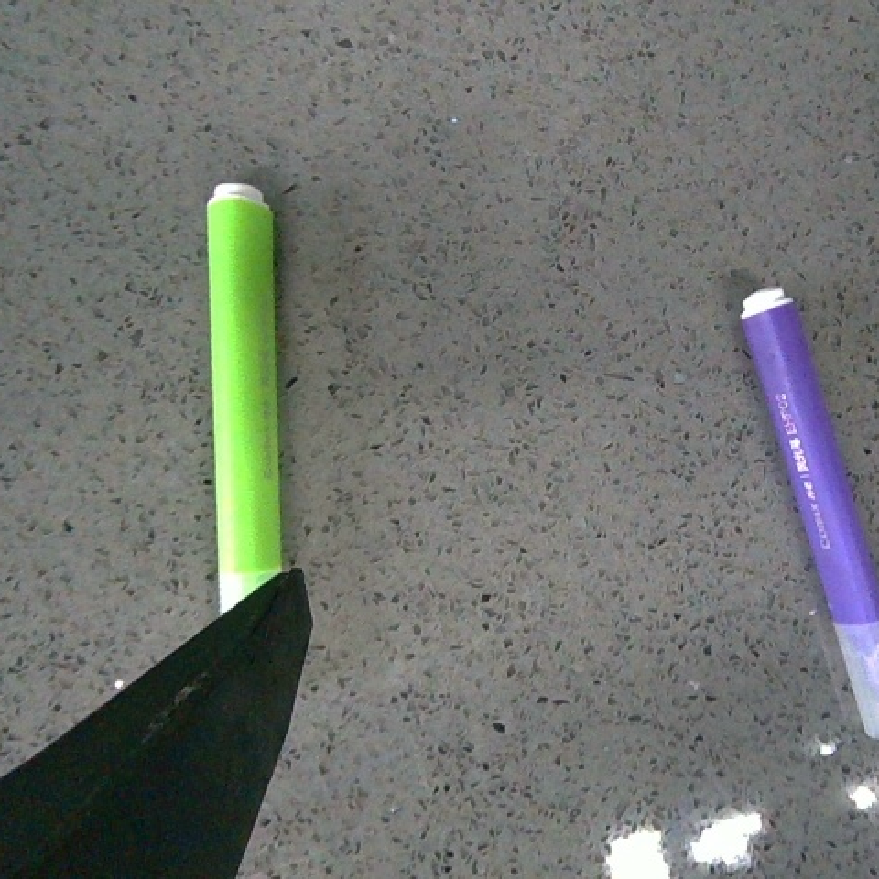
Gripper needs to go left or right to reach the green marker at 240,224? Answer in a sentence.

From the hand's current position, the green marker at 240,224 is to the left.

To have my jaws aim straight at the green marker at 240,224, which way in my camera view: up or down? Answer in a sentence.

In the gripper's camera frame, the direction toward the green marker at 240,224 is up.

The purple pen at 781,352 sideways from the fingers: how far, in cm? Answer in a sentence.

The lateral shift required before the jaws line up with the purple pen at 781,352 is 6 cm to the right.

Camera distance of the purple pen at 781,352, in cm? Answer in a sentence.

Looking through the camera, the purple pen at 781,352 is about 20 cm away.

